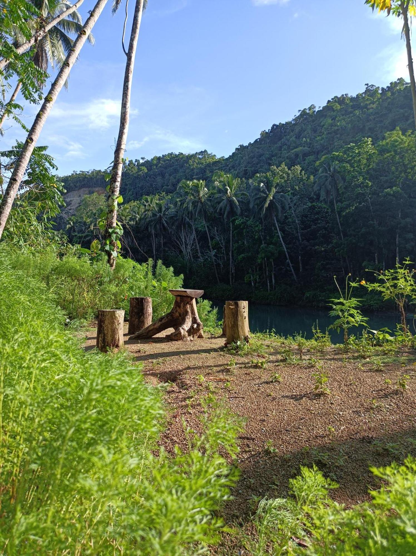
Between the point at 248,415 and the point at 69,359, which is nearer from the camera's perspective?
the point at 69,359

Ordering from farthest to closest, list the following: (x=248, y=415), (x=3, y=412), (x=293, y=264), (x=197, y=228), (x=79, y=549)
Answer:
(x=197, y=228) → (x=293, y=264) → (x=248, y=415) → (x=3, y=412) → (x=79, y=549)

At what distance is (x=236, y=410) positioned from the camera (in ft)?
10.00

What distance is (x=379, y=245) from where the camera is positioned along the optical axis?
93.5ft

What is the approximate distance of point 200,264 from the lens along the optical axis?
4003cm

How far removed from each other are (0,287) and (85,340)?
43.7 inches

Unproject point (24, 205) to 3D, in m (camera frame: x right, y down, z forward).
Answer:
(-4.21, -1.67, 7.92)

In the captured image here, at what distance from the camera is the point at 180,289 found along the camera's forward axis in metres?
6.28

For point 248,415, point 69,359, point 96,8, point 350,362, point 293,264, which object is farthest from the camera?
point 293,264

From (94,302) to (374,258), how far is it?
29097 millimetres

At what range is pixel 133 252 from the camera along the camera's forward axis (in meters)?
43.0

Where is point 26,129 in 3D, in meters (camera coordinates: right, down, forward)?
(-3.49, -2.85, 6.64)

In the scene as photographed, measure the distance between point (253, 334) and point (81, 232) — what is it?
42.1m

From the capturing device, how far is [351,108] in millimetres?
44406

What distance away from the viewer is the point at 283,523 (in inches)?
60.6

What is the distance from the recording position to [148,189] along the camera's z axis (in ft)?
191

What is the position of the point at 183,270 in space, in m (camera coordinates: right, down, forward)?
(-2.79, -0.81, 39.66)

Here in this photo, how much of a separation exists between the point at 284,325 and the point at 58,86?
16.1 metres

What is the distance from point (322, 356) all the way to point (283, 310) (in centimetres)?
2329

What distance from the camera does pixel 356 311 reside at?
16.8 feet

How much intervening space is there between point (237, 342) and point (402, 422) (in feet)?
8.70

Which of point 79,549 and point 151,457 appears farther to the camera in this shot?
point 151,457

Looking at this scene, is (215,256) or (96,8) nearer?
(96,8)
